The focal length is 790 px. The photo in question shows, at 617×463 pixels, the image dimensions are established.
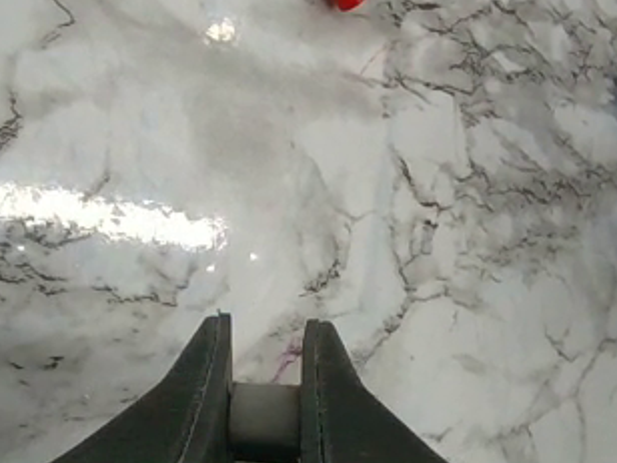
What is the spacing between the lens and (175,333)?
19.2cm

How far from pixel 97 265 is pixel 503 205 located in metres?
0.172

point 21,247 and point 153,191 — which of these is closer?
point 21,247

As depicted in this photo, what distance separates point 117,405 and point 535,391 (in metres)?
0.189

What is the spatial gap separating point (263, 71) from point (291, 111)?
1.4cm

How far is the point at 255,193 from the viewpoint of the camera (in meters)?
0.211

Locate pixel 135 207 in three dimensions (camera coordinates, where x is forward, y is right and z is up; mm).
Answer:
(185, -41, 6)

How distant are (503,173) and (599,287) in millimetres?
93

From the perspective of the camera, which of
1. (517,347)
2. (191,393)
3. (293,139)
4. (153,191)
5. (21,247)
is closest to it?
(191,393)

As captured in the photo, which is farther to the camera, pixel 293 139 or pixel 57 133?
pixel 293 139

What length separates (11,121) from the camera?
6.47 inches

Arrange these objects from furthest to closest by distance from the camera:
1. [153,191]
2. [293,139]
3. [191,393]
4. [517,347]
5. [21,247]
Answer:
[517,347] > [293,139] > [153,191] > [21,247] > [191,393]

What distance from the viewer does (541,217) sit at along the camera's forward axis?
12.55 inches

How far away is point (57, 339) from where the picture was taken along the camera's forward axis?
0.170 meters

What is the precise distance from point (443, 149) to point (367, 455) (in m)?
0.200

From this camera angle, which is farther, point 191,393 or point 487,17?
point 487,17

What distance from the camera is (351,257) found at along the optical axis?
0.779ft

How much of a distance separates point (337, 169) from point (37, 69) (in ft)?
0.312

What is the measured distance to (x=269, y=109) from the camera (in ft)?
0.708

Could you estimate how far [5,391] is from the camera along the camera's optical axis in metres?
0.162

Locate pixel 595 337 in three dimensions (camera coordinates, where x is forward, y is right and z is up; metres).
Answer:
(0.349, 0.128, -0.047)

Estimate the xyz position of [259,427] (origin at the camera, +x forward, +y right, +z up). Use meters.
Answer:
(0.119, -0.007, -0.030)

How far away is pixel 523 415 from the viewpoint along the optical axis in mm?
305
